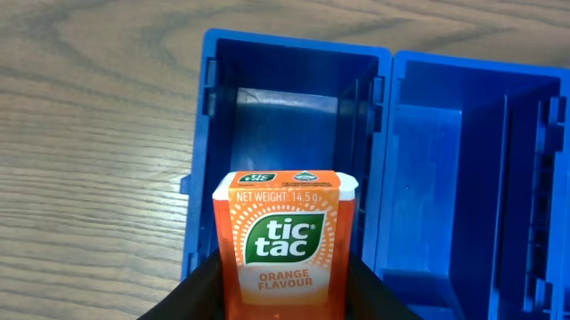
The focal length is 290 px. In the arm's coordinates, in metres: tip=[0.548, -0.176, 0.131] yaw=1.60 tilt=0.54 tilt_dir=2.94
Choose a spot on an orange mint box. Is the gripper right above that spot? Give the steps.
Orange mint box: at (287, 240)
Spot straight below the gripper: (279, 267)
Gap right in the picture ≈ 0.000 m
Gap up in the picture ≈ 0.013 m
Picture right, in the arm's axes = (cos(yaw), sin(yaw)) = (cos(1.60), sin(1.60)) = (-0.029, 1.000)
Picture up, in the arm's axes = (-sin(yaw), cos(yaw)) = (-1.000, -0.029)
Move = gap right · picture right + gap up · picture up = 0.000 · (-0.029, 1.000) + 0.013 · (-1.000, -0.029) = (-0.013, 0.000) m
New position = tip + move = (0.548, -0.176) + (-0.013, 0.000) = (0.535, -0.176) m
Distance to move = √((-0.013)² + 0.000²) = 0.013 m
Lined up (within 0.02 m)? 0.013 < 0.02, so yes
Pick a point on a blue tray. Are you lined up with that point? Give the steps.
Blue tray: at (294, 42)
Spot straight below the gripper: (279, 267)
Gap right in the picture ≈ 0.009 m
Gap up in the picture ≈ 0.099 m
Picture right, in the arm's axes = (cos(yaw), sin(yaw)) = (cos(1.60), sin(1.60)) = (-0.029, 1.000)
Picture up, in the arm's axes = (-sin(yaw), cos(yaw)) = (-1.000, -0.029)
Move = gap right · picture right + gap up · picture up = 0.009 · (-0.029, 1.000) + 0.099 · (-1.000, -0.029) = (-0.099, 0.006) m
New position = tip + move = (0.548, -0.176) + (-0.099, 0.006) = (0.449, -0.170) m
Distance to move = √((-0.099)² + 0.006²) = 0.099 m
Lined up (within 0.02 m)? 0.099 ≥ 0.02, so no
